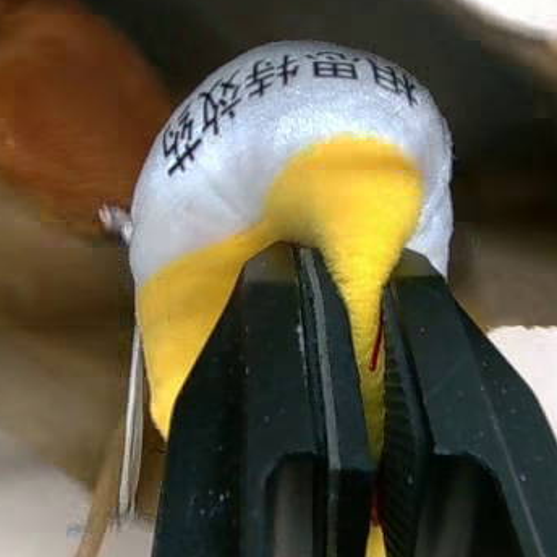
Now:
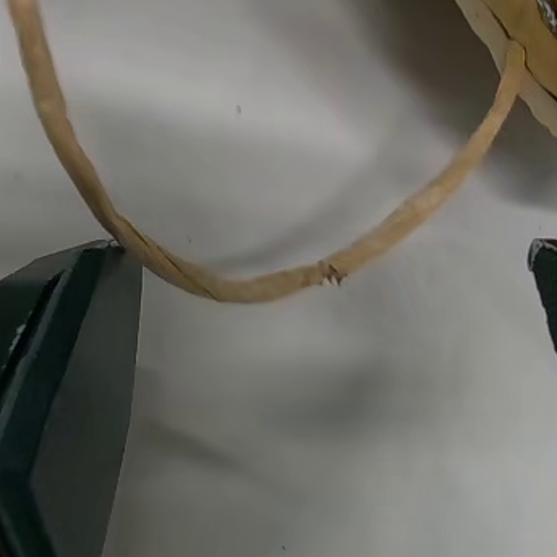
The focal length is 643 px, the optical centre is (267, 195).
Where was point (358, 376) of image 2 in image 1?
out of view
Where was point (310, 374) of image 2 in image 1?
out of view
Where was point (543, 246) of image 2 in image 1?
on the gripper
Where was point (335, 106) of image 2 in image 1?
out of view
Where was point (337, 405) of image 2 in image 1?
out of view
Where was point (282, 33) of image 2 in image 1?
out of view
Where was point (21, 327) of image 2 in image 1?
on the gripper
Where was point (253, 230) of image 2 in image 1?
out of view
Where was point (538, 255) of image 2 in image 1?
on the gripper
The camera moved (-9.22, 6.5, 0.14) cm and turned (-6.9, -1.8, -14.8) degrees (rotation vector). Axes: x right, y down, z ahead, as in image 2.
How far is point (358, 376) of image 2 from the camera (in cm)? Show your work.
Same point in image 1: out of view, so can't triangulate
Depth ≈ 13.5 cm
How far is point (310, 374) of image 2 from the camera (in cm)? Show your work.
Same point in image 1: out of view, so can't triangulate
Depth ≈ 12.9 cm
